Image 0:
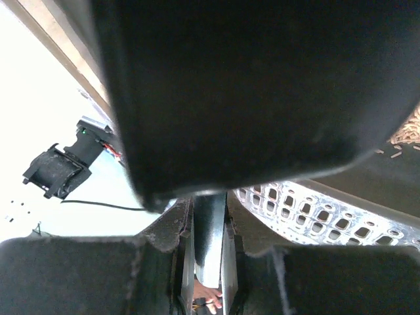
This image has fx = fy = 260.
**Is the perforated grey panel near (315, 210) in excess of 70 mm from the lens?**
Yes

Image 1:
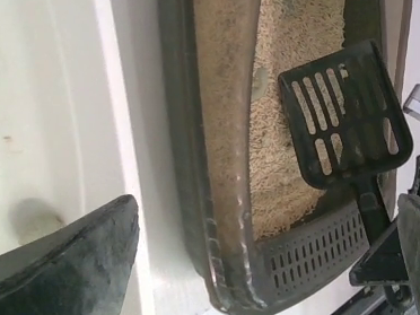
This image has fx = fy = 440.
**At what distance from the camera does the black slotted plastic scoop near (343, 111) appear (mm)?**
375 mm

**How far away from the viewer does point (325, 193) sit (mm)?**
494 mm

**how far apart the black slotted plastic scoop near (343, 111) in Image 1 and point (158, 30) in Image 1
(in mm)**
170 mm

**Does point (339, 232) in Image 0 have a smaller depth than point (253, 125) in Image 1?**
Yes

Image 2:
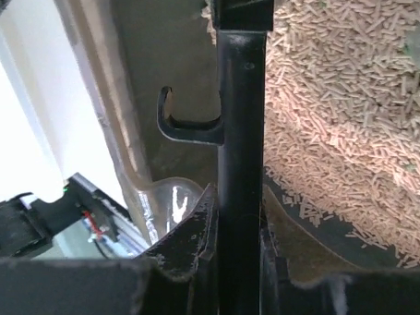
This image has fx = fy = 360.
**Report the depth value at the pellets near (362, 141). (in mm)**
144 mm

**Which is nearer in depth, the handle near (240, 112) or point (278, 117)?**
The handle near (240, 112)

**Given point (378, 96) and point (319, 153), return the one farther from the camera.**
Point (319, 153)

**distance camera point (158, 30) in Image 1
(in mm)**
354 mm

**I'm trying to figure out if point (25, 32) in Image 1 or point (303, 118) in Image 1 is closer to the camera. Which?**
Point (25, 32) in Image 1

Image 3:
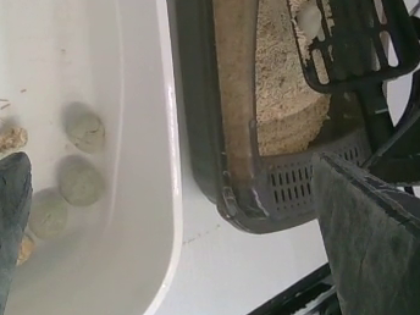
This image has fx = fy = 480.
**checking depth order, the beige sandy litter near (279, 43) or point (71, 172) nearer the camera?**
Point (71, 172)

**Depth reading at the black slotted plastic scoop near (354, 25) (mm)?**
412 mm

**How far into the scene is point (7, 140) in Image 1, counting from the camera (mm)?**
297 mm

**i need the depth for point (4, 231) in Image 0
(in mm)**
432 mm

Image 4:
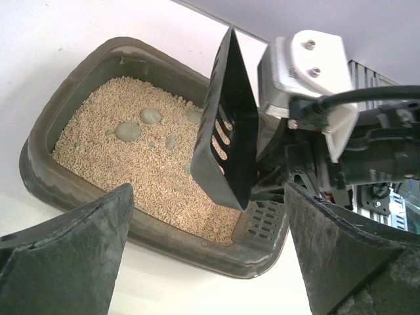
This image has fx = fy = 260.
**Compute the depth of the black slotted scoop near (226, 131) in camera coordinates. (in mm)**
242 mm

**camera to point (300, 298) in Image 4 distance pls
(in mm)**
385 mm

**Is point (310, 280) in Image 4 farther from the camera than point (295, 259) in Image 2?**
Yes

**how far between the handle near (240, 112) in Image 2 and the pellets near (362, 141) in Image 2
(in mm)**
78 mm

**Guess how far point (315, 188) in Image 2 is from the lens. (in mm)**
196 mm

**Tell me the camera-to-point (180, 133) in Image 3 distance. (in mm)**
456 mm

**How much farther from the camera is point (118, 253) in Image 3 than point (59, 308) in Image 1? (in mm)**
276 mm

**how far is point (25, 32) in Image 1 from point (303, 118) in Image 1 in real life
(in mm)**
228 mm

